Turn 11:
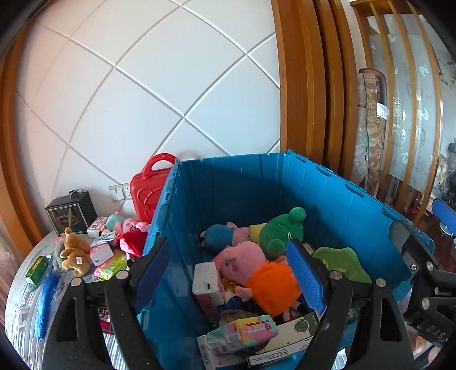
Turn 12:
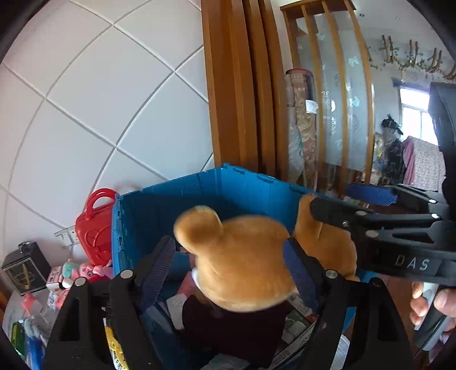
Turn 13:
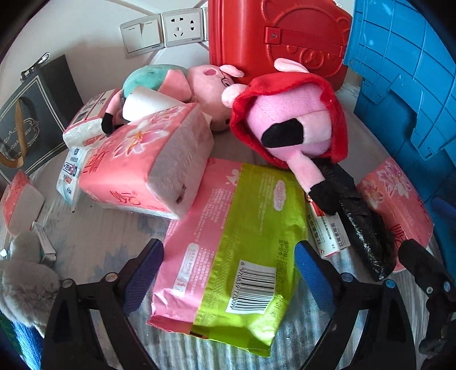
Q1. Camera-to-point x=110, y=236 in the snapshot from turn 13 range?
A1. Roughly 142 mm

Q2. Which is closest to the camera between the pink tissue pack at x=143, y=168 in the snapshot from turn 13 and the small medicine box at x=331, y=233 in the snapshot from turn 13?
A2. The pink tissue pack

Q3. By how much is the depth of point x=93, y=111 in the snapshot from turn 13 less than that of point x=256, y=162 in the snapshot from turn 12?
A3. 677 mm

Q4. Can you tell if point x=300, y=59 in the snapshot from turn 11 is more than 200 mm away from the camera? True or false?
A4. True

